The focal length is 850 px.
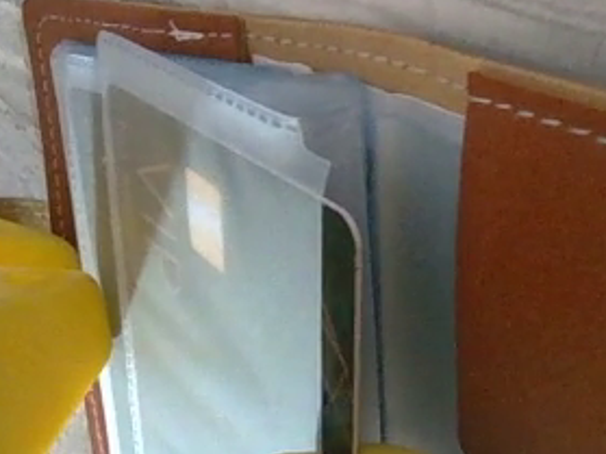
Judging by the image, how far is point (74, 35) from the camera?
0.140 metres

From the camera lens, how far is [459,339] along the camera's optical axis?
93mm

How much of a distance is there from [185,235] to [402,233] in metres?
0.035

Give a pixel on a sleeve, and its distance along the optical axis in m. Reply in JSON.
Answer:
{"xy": [211, 298], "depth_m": 0.122}

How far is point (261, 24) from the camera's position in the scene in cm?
11.0

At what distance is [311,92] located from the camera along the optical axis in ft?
0.323

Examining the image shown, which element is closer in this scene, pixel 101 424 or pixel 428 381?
pixel 428 381

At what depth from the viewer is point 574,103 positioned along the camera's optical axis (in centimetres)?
7.4

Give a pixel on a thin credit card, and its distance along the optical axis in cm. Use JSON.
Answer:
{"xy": [337, 342], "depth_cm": 9.0}

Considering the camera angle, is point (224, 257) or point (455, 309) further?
point (224, 257)

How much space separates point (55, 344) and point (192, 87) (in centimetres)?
5.1

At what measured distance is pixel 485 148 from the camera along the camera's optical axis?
3.25 inches

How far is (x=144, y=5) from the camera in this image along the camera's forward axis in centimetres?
12.6

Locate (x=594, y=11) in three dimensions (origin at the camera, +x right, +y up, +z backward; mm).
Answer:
(28, 20, -79)

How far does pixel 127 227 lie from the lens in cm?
13.5

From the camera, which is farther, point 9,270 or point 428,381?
point 9,270

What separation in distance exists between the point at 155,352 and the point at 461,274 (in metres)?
0.066

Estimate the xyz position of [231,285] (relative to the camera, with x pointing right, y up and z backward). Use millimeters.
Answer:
(-10, -8, -116)

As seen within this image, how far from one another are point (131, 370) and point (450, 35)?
8.7 centimetres
